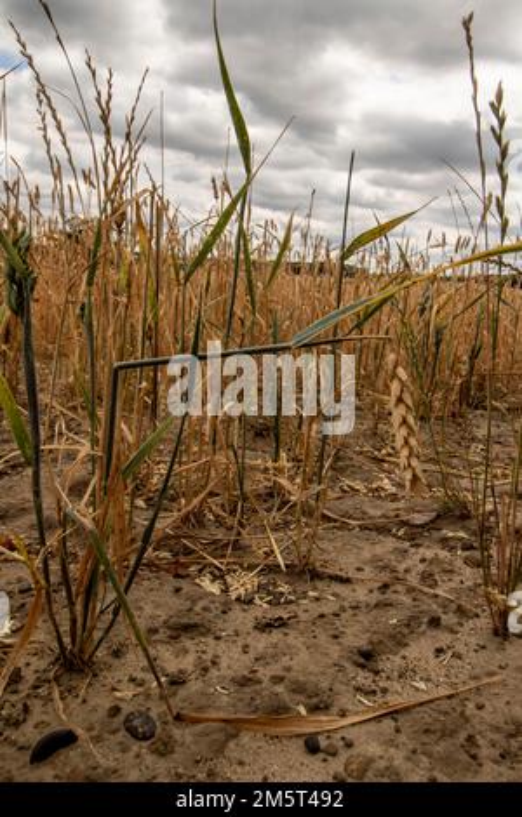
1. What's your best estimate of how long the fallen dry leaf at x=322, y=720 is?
~0.19 meters
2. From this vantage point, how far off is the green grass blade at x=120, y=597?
~0.49 meters
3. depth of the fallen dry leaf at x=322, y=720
~0.56 meters
